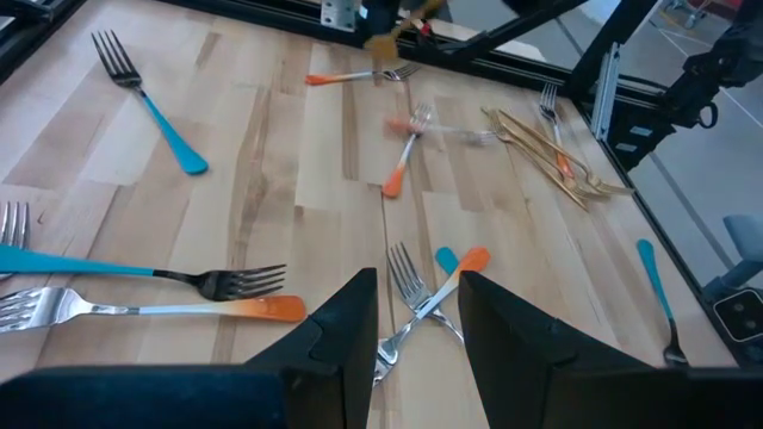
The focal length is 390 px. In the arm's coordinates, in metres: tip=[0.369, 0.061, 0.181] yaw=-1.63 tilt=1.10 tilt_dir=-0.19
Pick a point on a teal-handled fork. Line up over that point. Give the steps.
Teal-handled fork: at (121, 69)
Spot straight below the gripper: below the image
Gap right in the image ≈ -0.252 m
Gap up in the image ≈ 0.324 m
Image right, in the arm's axes = (cos(yaw), sin(yaw)) = (cos(-1.63), sin(-1.63)) = (-0.059, -0.998)
Image up, in the arm's axes = (-sin(yaw), cos(yaw)) = (0.998, -0.059)
Move = gap right * image right + gap up * image up = -0.252 * (-0.059, -0.998) + 0.324 * (0.998, -0.059) = (0.338, 0.232) m
Target = tip + move = (0.369, 0.061) + (0.338, 0.232) = (0.707, 0.293) m
Distance to move = sqrt(0.338^2 + 0.232^2) = 0.410 m
Lined up to begin with (within 0.02 m)? 0.410 >= 0.02, so no
